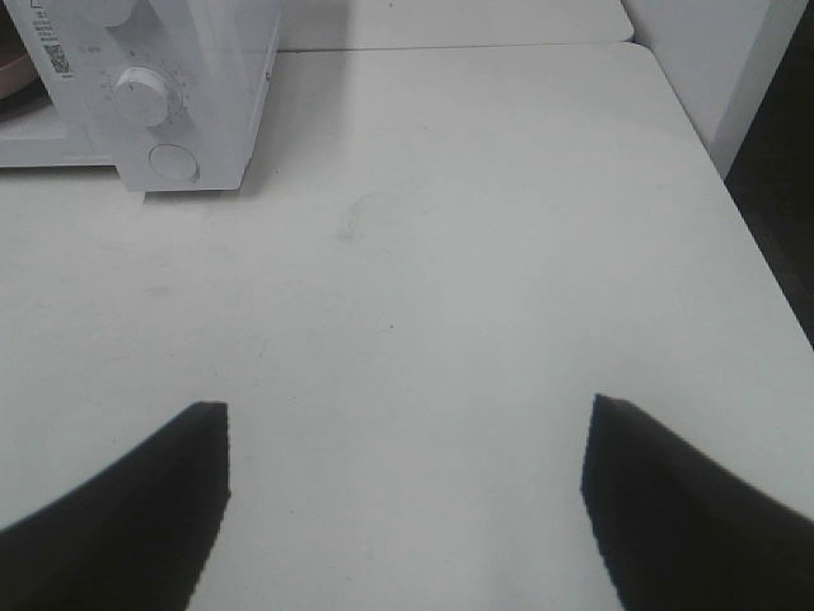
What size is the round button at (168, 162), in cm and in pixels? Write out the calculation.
True size ≈ 3.6 cm
Opposite edges: (150, 162), (197, 162)
Size in the image = 197 - 150 = 47 px
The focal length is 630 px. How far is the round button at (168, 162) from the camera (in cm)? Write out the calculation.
Depth = focal length * true size / size in the image = 630 * 3.6 / 47 = 48.3 cm
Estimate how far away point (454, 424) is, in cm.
38.9
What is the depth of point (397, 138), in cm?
59.2
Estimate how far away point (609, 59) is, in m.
0.676
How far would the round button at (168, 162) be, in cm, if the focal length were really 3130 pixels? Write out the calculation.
Depth = focal length * true size / size in the image = 3130 * 3.6 / 47 = 239.7 cm
